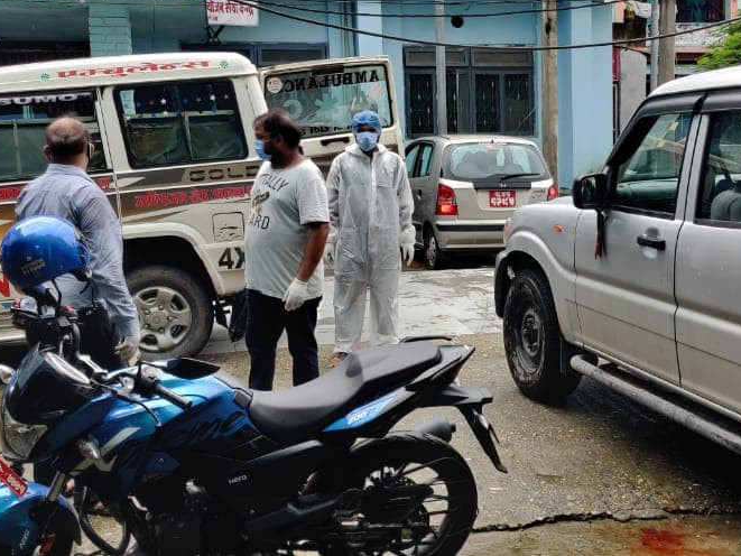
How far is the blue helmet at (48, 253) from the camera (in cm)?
287.7
